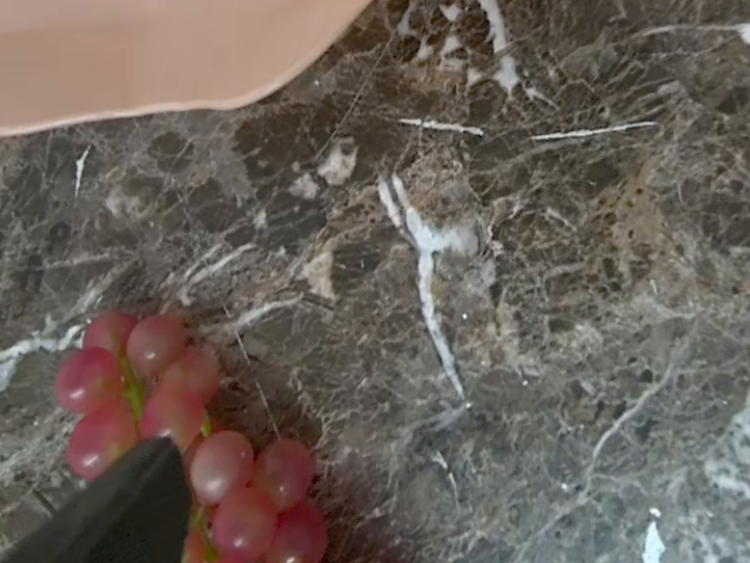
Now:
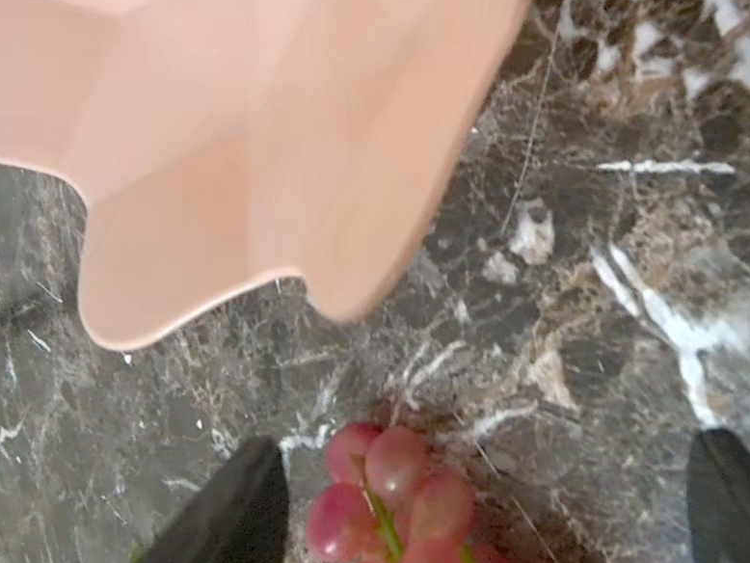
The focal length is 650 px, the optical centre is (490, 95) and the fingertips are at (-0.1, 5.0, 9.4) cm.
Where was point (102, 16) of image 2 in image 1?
out of view
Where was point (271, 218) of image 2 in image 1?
[154, 75]
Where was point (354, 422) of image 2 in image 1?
[119, 313]
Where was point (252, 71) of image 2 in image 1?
out of view
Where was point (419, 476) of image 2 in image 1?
[178, 351]
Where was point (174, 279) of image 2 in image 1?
[50, 96]
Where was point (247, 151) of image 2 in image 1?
[132, 36]
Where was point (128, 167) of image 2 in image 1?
[9, 21]
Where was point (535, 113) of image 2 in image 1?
[366, 78]
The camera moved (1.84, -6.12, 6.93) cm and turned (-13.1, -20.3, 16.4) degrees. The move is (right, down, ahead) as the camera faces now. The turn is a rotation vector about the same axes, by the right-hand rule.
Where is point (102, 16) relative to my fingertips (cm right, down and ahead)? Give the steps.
In image 1: out of view, so can't triangulate
Depth by eye ≈ 21.0 cm
Right of the camera ≈ -12.6 cm
Down from the camera ≈ -2.4 cm
From the fingertips = (right, down, depth) - fingertips = (-12.6, -2.4, 21.0) - (-0.1, 5.0, 9.4) = (-12.5, -7.4, 11.6) cm
Between the fingers? no
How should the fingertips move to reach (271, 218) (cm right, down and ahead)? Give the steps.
In image 1: (154, 75)
Lens distortion: small
Corrected for the turn = (154, 75) rotated by (13.1, 20.3, -16.4) degrees = (391, -9)
Parallax in y = -9 - 218 = -227 px
Pixels from centre = -9 - 95 = -104 px
Depth = (focal length * move down - pixels from centre * move ahead) / parallax = (650 * (-6.12) - (-104) * 6.93) / (-227) = (-3978 - (-720.72)) / (-227) = -3257.28 / (-227) = 14.3 cm
Right of the camera = (x - centre x) * depth / focal length = (271 - 490) * 14.3 / 650 = -4.8 cm
Down from the camera = (y - centre y) * depth / focal length = (218 - 95) * 14.3 / 650 = 2.7 cm
From the fingertips = (right, down, depth) - fingertips = (-4.8, 2.7, 14.3) - (-0.1, 5.0, 9.4) = (-4.7, -2.3, 4.9) cm
Between the fingers? no
